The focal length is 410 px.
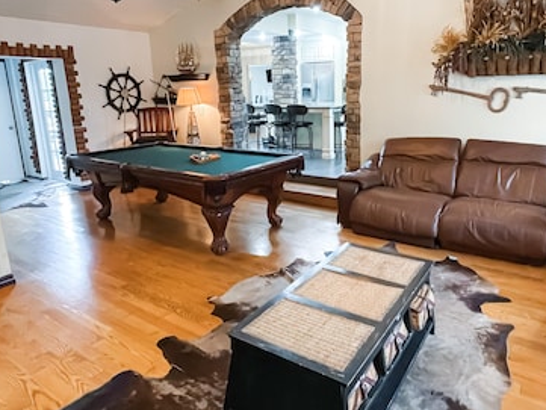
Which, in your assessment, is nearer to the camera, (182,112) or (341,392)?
(341,392)

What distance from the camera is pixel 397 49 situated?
4.29 m

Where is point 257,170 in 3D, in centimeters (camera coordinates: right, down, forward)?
(-12, -31, 356)

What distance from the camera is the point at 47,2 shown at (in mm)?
5430

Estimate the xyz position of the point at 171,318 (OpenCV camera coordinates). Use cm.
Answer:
(-62, 70, 265)

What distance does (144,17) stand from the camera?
641 centimetres

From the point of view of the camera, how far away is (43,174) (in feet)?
24.0

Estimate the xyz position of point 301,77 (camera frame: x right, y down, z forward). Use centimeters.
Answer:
(72, -308, 965)

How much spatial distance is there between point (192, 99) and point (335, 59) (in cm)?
434

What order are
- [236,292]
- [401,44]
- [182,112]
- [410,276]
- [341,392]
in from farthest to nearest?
[182,112], [401,44], [236,292], [410,276], [341,392]

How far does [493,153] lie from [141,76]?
5.68 m

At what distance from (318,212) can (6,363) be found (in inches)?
121

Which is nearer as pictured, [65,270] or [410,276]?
[410,276]

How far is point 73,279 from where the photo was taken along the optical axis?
3270mm

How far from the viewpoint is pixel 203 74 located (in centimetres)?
616

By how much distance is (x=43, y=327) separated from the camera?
264 cm

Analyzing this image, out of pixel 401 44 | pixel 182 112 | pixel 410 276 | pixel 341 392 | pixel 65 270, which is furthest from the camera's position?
pixel 182 112

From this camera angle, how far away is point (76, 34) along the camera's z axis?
20.3 ft

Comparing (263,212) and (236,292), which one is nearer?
(236,292)

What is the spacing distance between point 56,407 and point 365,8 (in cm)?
442

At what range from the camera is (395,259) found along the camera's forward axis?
219 cm

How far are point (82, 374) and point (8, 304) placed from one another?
3.70 feet

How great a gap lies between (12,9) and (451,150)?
18.7 feet
